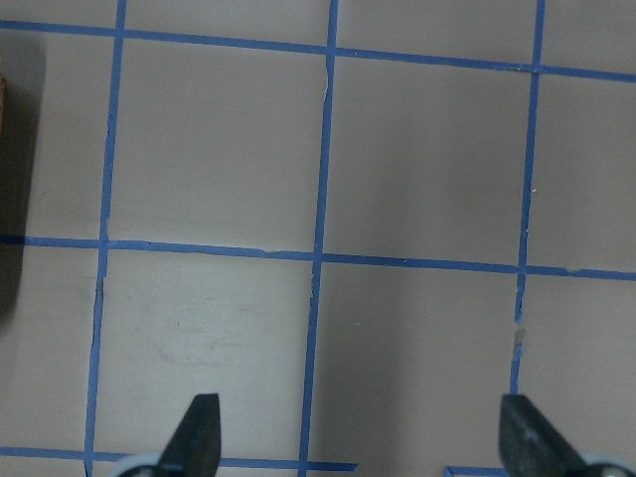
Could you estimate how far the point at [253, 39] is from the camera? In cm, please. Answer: 52.8cm
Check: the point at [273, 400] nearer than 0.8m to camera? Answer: yes
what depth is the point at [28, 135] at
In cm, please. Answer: 51.3cm
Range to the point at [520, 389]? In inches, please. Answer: 21.3in
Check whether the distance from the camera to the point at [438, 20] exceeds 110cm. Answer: no
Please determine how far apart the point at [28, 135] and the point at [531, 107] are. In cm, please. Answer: 57.8cm
